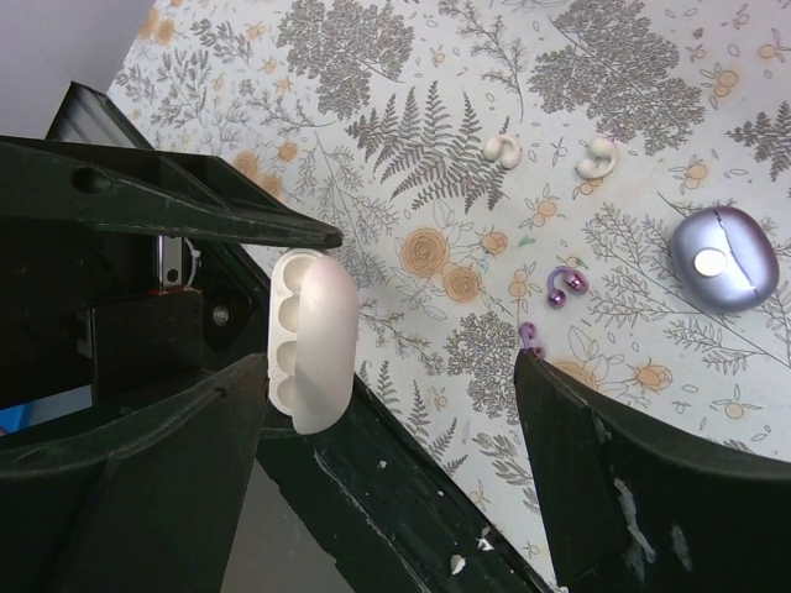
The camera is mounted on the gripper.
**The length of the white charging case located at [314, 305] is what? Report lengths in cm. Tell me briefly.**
6.7 cm.

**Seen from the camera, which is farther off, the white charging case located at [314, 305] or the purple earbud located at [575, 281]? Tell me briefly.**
The purple earbud.

